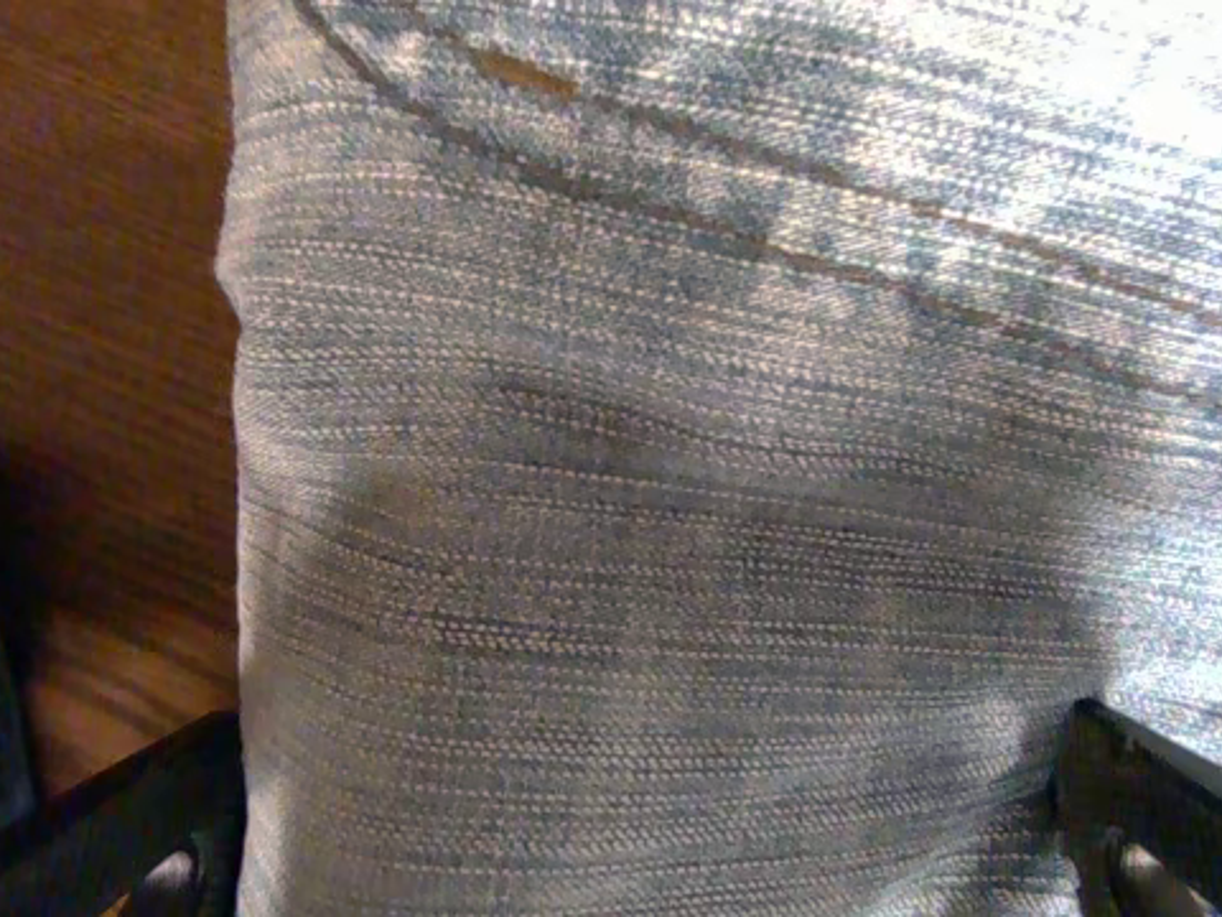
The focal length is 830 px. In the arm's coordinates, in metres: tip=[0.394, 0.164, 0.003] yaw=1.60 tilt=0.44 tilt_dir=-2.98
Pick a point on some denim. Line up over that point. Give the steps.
Denim: at (714, 434)
Where the gripper would land: (655, 754)
Offset right in the image: about 0.006 m
Offset up in the image: about 0.037 m
Image right, in the arm's axes = (cos(yaw), sin(yaw)) = (cos(1.60), sin(1.60)) = (-0.029, 1.000)
Image up, in the arm's axes = (-sin(yaw), cos(yaw)) = (-1.000, -0.029)
Move = offset right * image right + offset up * image up = 0.006 * (-0.029, 1.000) + 0.037 * (-1.000, -0.029) = (-0.037, 0.005) m
Target = tip + move = (0.394, 0.164) + (-0.037, 0.005) = (0.357, 0.169) m
Length of the move = sqrt((-0.037)^2 + 0.005^2) = 0.037 m
Lined up already (within 0.02 m)? 0.037 >= 0.02, so no
